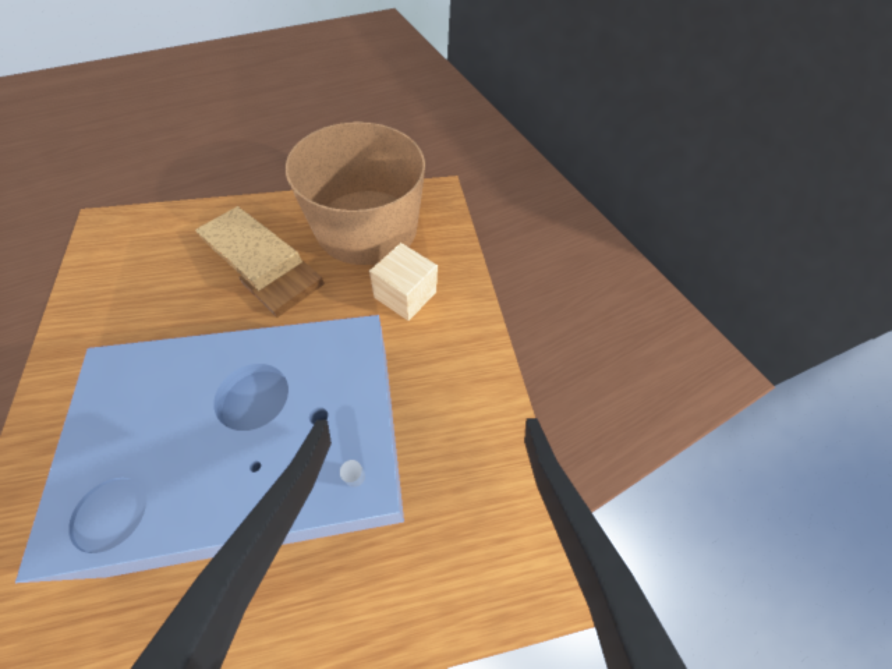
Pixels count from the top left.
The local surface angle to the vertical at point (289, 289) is 89°.
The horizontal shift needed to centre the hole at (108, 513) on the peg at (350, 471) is 128 millimeters.
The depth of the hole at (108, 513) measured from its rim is 3 millimeters.
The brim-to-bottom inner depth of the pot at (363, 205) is 72 millimeters.
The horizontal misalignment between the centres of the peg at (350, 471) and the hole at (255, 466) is 57 millimeters.
